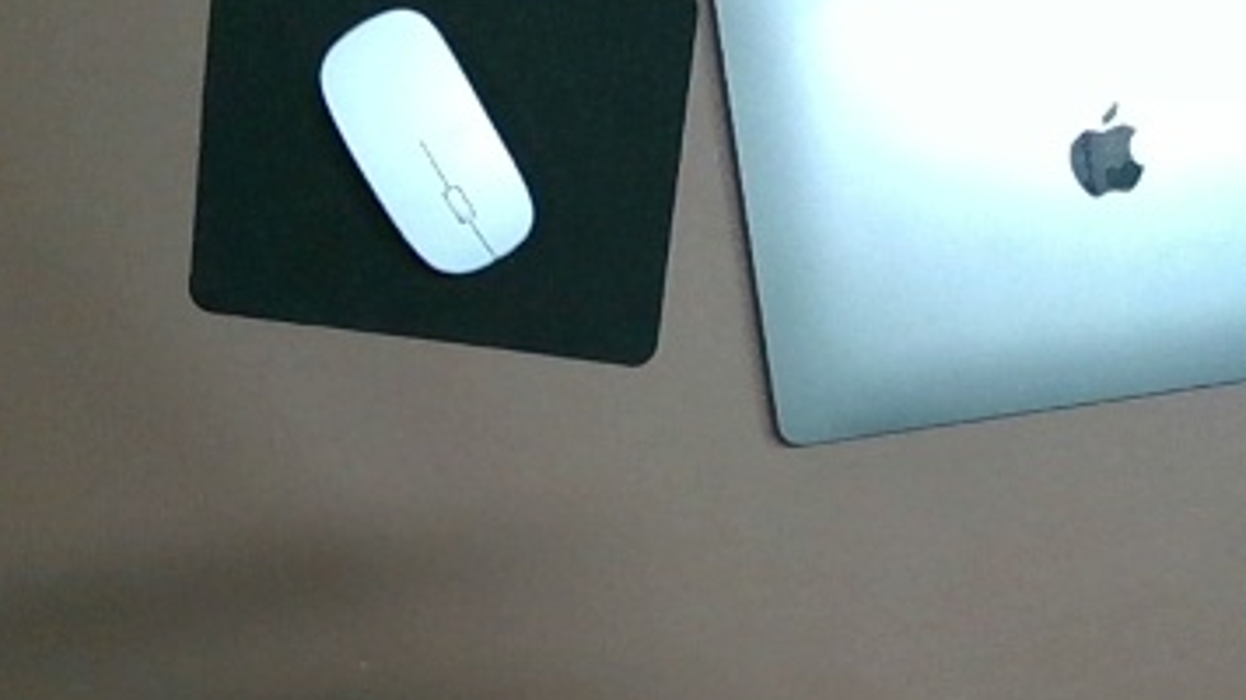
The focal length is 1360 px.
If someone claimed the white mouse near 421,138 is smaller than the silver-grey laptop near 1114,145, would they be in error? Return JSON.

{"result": "no"}

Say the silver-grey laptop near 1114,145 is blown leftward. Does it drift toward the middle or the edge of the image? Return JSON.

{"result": "the middle"}

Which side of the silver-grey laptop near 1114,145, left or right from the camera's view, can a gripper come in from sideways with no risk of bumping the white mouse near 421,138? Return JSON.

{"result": "right"}

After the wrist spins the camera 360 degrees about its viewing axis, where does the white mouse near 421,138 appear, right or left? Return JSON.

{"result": "left"}

